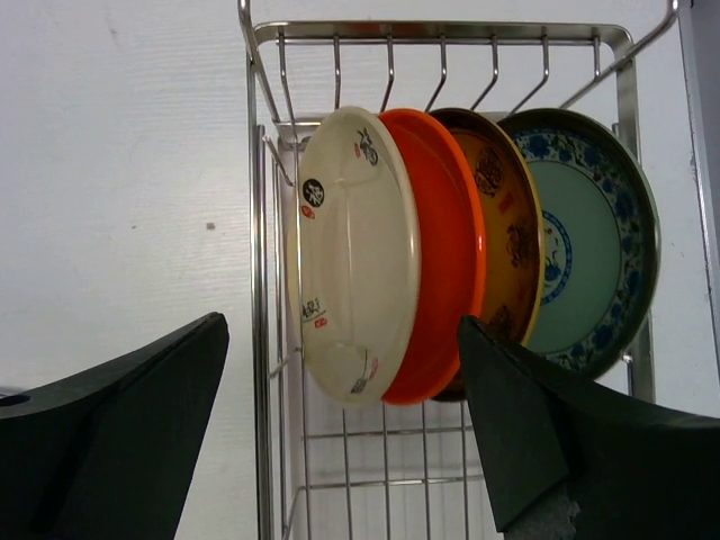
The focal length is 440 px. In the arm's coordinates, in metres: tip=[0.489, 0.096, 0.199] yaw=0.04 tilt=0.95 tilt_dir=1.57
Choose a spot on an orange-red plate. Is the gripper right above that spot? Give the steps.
Orange-red plate: at (451, 237)
Where the gripper would land: (340, 318)
Error right in the picture: about 0.045 m
Error up in the picture: about 0.035 m
Picture right, in the arm's axes = (cos(yaw), sin(yaw)) = (cos(0.04), sin(0.04)) = (0.999, 0.040)
Picture up, in the arm's axes = (-sin(yaw), cos(yaw)) = (-0.040, 0.999)
Move = error right * picture right + error up * picture up = 0.045 * (0.999, 0.040) + 0.035 * (-0.040, 0.999) = (0.044, 0.037) m
Goal = tip + move = (0.489, 0.096) + (0.044, 0.037) = (0.533, 0.133) m
Distance to move = sqrt(0.044^2 + 0.037^2) = 0.057 m
Lined up (within 0.02 m)? 0.057 >= 0.02, so no
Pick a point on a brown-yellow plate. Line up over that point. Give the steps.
Brown-yellow plate: at (506, 226)
Where the gripper would land: (340, 318)
Error right in the picture: about 0.077 m
Error up in the picture: about 0.044 m
Picture right, in the arm's axes = (cos(yaw), sin(yaw)) = (cos(0.04), sin(0.04)) = (0.999, 0.040)
Picture up, in the arm's axes = (-sin(yaw), cos(yaw)) = (-0.040, 0.999)
Move = error right * picture right + error up * picture up = 0.077 * (0.999, 0.040) + 0.044 * (-0.040, 0.999) = (0.075, 0.047) m
Goal = tip + move = (0.489, 0.096) + (0.075, 0.047) = (0.564, 0.143) m
Distance to move = sqrt(0.075^2 + 0.047^2) = 0.089 m
Lined up before moving (within 0.02 m)? 0.089 >= 0.02, so no
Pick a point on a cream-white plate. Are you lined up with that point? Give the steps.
Cream-white plate: at (356, 253)
Where the gripper would land: (340, 318)
Error right in the picture: about 0.008 m
Error up in the picture: about 0.034 m
Picture right, in the arm's axes = (cos(yaw), sin(yaw)) = (cos(0.04), sin(0.04)) = (0.999, 0.040)
Picture up, in the arm's axes = (-sin(yaw), cos(yaw)) = (-0.040, 0.999)
Move = error right * picture right + error up * picture up = 0.008 * (0.999, 0.040) + 0.034 * (-0.040, 0.999) = (0.007, 0.034) m
Goal = tip + move = (0.489, 0.096) + (0.007, 0.034) = (0.496, 0.130) m
Distance to move = sqrt(0.007^2 + 0.034^2) = 0.035 m
Lined up (within 0.02 m)? 0.035 >= 0.02, so no
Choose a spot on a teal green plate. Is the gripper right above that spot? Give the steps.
Teal green plate: at (585, 249)
Where the gripper would land: (340, 318)
Error right in the picture: about 0.121 m
Error up in the picture: about 0.035 m
Picture right, in the arm's axes = (cos(yaw), sin(yaw)) = (cos(0.04), sin(0.04)) = (0.999, 0.040)
Picture up, in the arm's axes = (-sin(yaw), cos(yaw)) = (-0.040, 0.999)
Move = error right * picture right + error up * picture up = 0.121 * (0.999, 0.040) + 0.035 * (-0.040, 0.999) = (0.119, 0.040) m
Goal = tip + move = (0.489, 0.096) + (0.119, 0.040) = (0.608, 0.136) m
Distance to move = sqrt(0.119^2 + 0.040^2) = 0.126 m
Lined up (within 0.02 m)? 0.126 >= 0.02, so no
